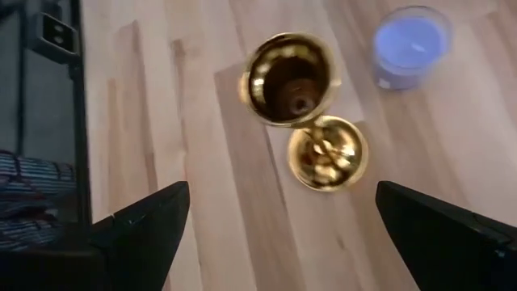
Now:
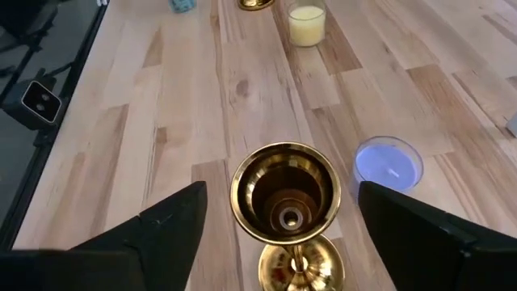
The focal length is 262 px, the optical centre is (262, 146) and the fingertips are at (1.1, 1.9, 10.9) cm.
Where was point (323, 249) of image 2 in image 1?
[346, 133]
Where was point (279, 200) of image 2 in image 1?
[289, 91]
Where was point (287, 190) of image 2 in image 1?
[294, 81]
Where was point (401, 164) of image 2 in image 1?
[427, 37]
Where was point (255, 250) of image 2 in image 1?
[283, 141]
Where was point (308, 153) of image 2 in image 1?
[303, 39]
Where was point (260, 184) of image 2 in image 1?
[269, 79]
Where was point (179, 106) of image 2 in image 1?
[188, 13]
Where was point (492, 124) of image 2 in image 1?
out of view
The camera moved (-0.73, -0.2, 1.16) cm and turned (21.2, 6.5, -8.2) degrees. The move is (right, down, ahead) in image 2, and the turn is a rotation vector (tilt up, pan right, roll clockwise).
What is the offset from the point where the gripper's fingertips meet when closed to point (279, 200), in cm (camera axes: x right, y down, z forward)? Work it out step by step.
Same point in image 1: (289, 91)
Lens distortion: small
Corrected for the turn = (289, 91) rotated by (-21.2, -6.5, 8.2) degrees = (259, 191)
Shift in x = 259 - 279 = -20 px
Pixels from centre = 259 - 262 = -3 px
Depth = (focal length * move right - pixels from centre * move ahead) / shift = (262 * (-0.73) - (-3) * 1.16) / (-20) = (-191.26 - (-3.48)) / (-20) = -187.78 / (-20) = 9.4 cm
Right of the camera = (x - centre x) * depth / focal length = (279 - 262) * 9.4 / 262 = 0.6 cm
Down from the camera = (y - centre y) * depth / focal length = (200 - 146) * 9.4 / 262 = 1.9 cm
Offset = (right, down, depth) - fingertips = (0.6, 1.9, 9.4) - (1.1, 1.9, 10.9) = (-0.5, 0.0, -1.5) cm
Between the fingers? yes
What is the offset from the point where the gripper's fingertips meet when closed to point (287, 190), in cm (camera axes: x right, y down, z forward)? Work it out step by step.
Same point in image 1: (294, 81)
Lens distortion: small
Corrected for the turn = (294, 81) rotated by (-21.2, -6.5, 8.2) degrees = (265, 182)
Shift in x = 265 - 287 = -22 px
Pixels from centre = 265 - 262 = 3 px
Depth = (focal length * move right - pixels from centre * move ahead) / shift = (262 * (-0.73) - 3 * 1.16) / (-22) = (-191.26 - 3.48) / (-22) = -194.74 / (-22) = 8.9 cm
Right of the camera = (x - centre x) * depth / focal length = (287 - 262) * 8.9 / 262 = 0.8 cm
Down from the camera = (y - centre y) * depth / focal length = (190 - 146) * 8.9 / 262 = 1.5 cm
Offset = (right, down, depth) - fingertips = (0.8, 1.5, 8.9) - (1.1, 1.9, 10.9) = (-0.3, -0.4, -2.0) cm
Between the fingers? maybe
